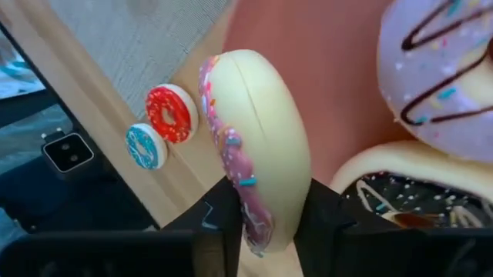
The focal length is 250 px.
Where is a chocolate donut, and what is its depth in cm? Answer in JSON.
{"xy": [408, 200], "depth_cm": 10.2}
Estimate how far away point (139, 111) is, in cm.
24.8
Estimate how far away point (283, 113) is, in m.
0.076
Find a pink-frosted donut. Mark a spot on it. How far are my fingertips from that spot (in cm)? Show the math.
Where the fingertips would meet: at (268, 181), depth ≈ 10.9 cm
Pink-frosted donut: at (258, 161), depth ≈ 7.4 cm
Ahead = object depth - fingertip depth = 7.4 - 10.9 = -3.5 cm
Right of the fingertips ≈ -0.6 cm
Down from the fingertips ≈ -1.2 cm
Total distance = sqrt(ahead^2 + right^2 + down^2) = sqrt((-3.5)^2 + (-0.6)^2 + (-1.2)^2) = 3.7 cm
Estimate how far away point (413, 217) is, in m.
0.104
